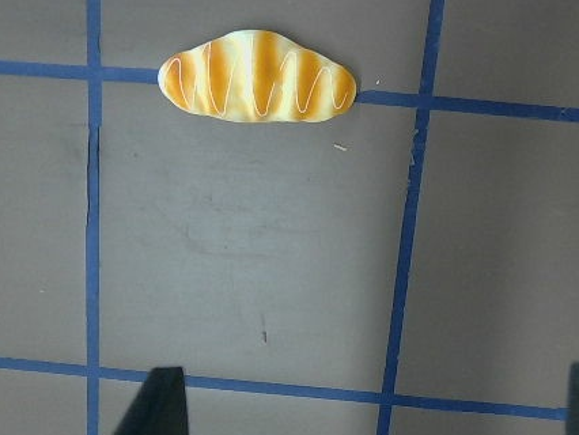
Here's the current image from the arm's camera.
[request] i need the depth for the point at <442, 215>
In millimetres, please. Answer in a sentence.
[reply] Relative to the camera, the point at <442, 215> sits at a depth of 470mm.
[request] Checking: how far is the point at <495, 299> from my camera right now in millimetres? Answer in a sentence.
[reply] The distance between the lens and the point at <495, 299> is 482mm.
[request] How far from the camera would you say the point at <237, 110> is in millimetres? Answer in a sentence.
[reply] The camera sees the point at <237, 110> at a depth of 434mm.
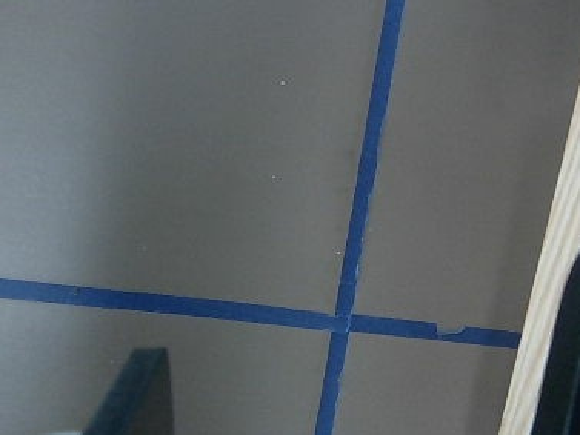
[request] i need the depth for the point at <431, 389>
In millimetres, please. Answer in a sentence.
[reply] Relative to the camera, the point at <431, 389> sits at a depth of 400mm.
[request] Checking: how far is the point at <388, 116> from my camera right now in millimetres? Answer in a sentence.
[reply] The distance between the lens and the point at <388, 116> is 372mm.
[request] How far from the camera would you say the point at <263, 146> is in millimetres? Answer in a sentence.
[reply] The camera sees the point at <263, 146> at a depth of 367mm.
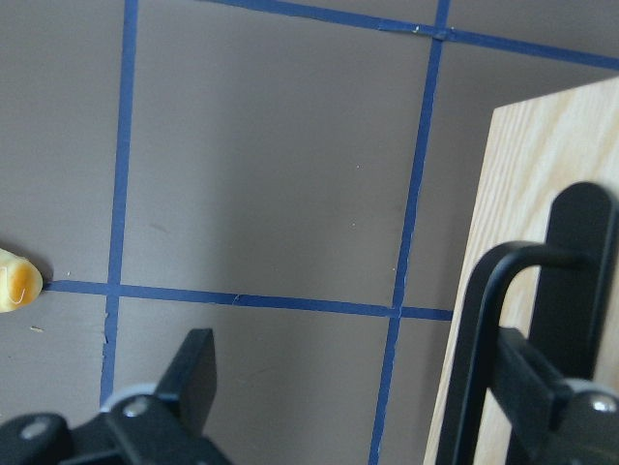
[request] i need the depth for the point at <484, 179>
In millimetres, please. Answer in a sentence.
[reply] Relative to the camera, the point at <484, 179> sits at a depth of 230mm.
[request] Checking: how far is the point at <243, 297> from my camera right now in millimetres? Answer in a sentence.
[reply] The distance between the lens and the point at <243, 297> is 380mm.
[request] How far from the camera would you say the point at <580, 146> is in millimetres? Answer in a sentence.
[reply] The camera sees the point at <580, 146> at a depth of 169mm.
